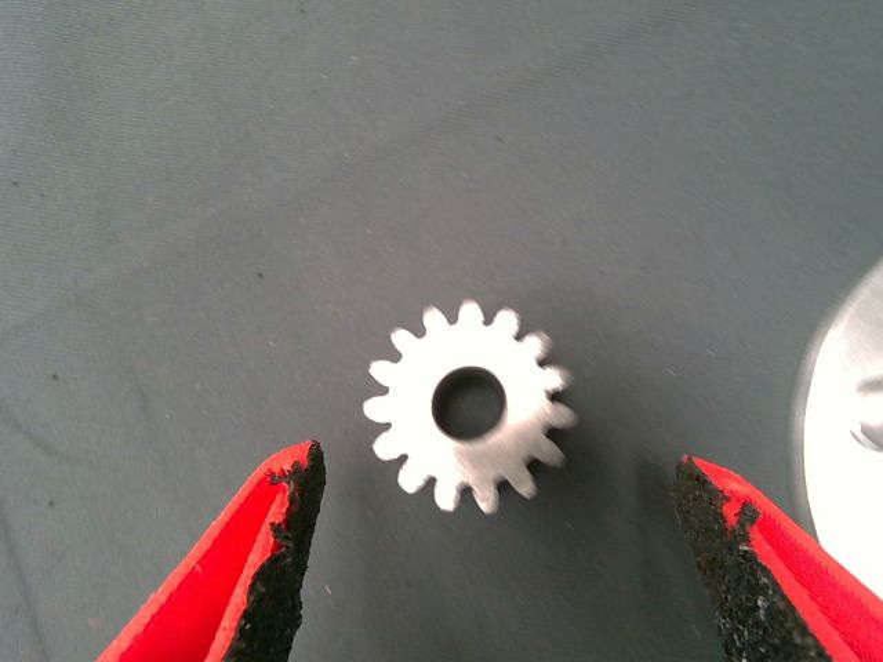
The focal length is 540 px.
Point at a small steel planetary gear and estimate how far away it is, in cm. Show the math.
Position in the image: (486, 461)
Opposite edges: (454, 324), (489, 514)
Apparent span = √((489 − 454)² + (514 − 324)²) = 193 px
Physical span ≈ 3.8 cm
Distance from the camera = focal length × physical span / apparent span = 540 × 3.8 / 193 = 10.6 cm
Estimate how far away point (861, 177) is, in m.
0.129
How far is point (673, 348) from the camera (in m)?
0.126
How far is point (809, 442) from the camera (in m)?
0.115
